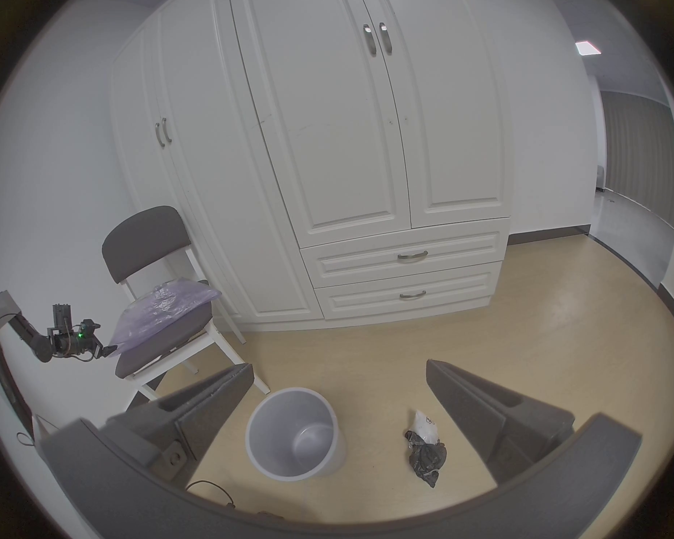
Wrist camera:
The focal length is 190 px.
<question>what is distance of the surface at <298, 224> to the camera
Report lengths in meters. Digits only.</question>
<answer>0.629</answer>
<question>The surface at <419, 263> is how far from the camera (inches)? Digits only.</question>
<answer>26.0</answer>
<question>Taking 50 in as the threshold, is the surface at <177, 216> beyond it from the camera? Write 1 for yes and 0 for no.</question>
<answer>0</answer>
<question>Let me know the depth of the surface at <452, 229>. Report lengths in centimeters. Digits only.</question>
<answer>58.2</answer>
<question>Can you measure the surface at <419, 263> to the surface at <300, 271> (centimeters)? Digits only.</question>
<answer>45.5</answer>
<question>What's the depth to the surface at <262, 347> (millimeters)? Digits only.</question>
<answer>888</answer>
